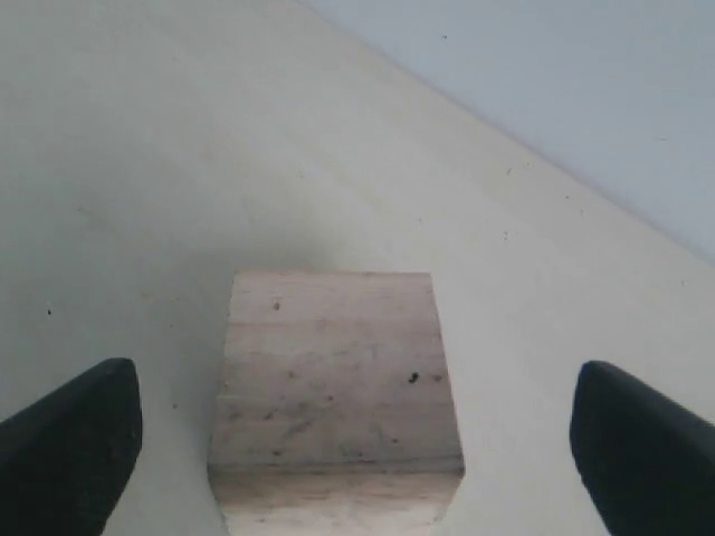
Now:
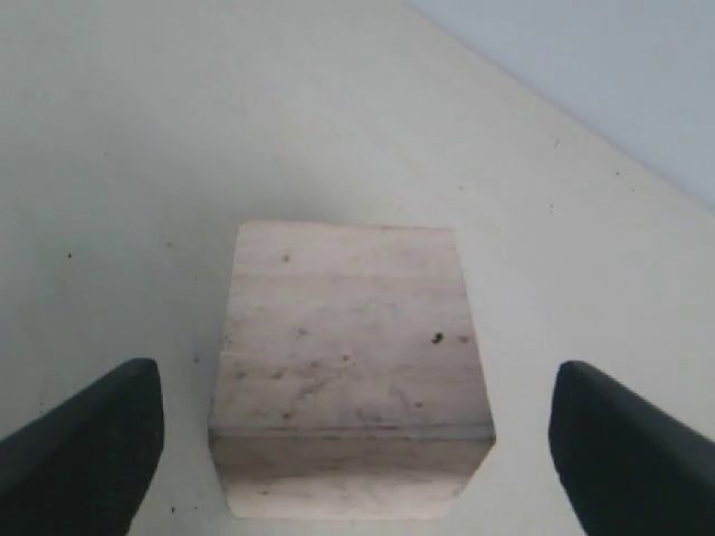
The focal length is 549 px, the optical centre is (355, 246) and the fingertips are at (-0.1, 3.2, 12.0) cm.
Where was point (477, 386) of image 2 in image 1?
[449, 422]
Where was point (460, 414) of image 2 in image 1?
[433, 448]
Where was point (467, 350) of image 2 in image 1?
[440, 388]
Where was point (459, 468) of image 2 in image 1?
[435, 496]
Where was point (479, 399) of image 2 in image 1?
[450, 433]
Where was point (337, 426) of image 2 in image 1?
[322, 461]
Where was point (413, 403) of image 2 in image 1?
[390, 439]
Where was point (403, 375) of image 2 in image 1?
[382, 413]
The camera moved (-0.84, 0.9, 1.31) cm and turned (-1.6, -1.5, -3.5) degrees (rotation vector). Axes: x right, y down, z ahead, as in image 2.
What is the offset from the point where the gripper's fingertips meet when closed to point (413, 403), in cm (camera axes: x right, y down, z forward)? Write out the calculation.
Match in image 1: (390, 439)
Lens distortion: small
Corrected for the turn = (390, 439) rotated by (1.6, 1.5, 3.5) degrees = (393, 424)
Shift in y = 424 - 403 = 21 px
Pixels from centre = 424 - 246 = 178 px
Depth = (focal length * move down - pixels from centre * move ahead) / shift = (549 * 0.9 - 178 * 1.31) / 21 = (494.1 - 233.18) / 21 = 260.92 / 21 = 12.4 cm
Right of the camera = (x - centre x) * depth / focal length = (413 - 355) * 12.4 / 549 = 1.3 cm
Down from the camera = (y - centre y) * depth / focal length = (403 - 246) * 12.4 / 549 = 3.5 cm
From the fingertips = (right, down, depth) - fingertips = (1.3, 3.5, 12.4) - (-0.1, 3.2, 12.0) = (1.4, 0.3, 0.4) cm
Between the fingers? yes
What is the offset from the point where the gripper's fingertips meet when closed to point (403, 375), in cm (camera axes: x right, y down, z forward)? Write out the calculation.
Match in image 1: (382, 413)
Lens distortion: small
Corrected for the turn = (382, 413) rotated by (1.6, 1.5, 3.5) degrees = (386, 398)
Shift in y = 398 - 375 = 23 px
Pixels from centre = 398 - 246 = 152 px
Depth = (focal length * move down - pixels from centre * move ahead) / shift = (549 * 0.9 - 152 * 1.31) / 23 = (494.1 - 199.12) / 23 = 294.98 / 23 = 12.8 cm
Right of the camera = (x - centre x) * depth / focal length = (403 - 355) * 12.8 / 549 = 1.1 cm
Down from the camera = (y - centre y) * depth / focal length = (375 - 246) * 12.8 / 549 = 3.0 cm
From the fingertips = (right, down, depth) - fingertips = (1.1, 3.0, 12.8) - (-0.1, 3.2, 12.0) = (1.2, -0.2, 0.8) cm
Between the fingers? maybe
